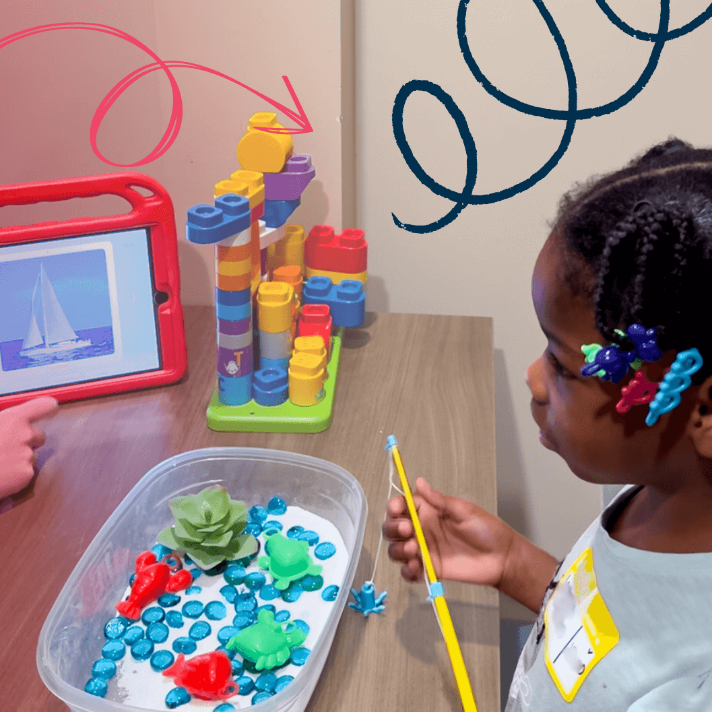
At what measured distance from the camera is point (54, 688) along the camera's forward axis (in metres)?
0.48

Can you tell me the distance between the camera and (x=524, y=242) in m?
1.13

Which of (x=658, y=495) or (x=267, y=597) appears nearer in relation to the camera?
(x=658, y=495)

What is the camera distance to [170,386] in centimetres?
89

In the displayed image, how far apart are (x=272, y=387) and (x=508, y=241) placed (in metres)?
0.48

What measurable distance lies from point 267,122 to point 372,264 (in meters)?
0.33

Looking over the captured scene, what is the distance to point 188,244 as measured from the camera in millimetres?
1075

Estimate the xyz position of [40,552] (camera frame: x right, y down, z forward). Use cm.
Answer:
(-26, 16, 65)

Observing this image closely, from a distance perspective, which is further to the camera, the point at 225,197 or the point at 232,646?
the point at 225,197

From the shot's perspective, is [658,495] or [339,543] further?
[339,543]

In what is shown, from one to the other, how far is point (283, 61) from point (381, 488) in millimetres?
549

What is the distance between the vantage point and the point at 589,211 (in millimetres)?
401

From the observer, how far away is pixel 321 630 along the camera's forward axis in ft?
1.79

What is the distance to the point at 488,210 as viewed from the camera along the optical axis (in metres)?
1.12

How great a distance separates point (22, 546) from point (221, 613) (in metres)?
0.19

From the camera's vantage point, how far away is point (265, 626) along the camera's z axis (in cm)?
56

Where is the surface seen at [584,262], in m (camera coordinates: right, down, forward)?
(0.11, -0.05, 0.39)

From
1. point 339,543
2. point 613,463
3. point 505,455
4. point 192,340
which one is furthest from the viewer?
point 505,455

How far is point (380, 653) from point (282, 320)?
1.21 feet

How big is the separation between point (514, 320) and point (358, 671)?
2.41 ft

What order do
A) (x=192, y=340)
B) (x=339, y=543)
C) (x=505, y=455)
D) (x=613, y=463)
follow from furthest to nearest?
(x=505, y=455) > (x=192, y=340) > (x=339, y=543) > (x=613, y=463)

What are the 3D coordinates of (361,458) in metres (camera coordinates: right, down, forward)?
(0.01, 0.10, 0.77)

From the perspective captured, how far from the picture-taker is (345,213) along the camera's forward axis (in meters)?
1.08
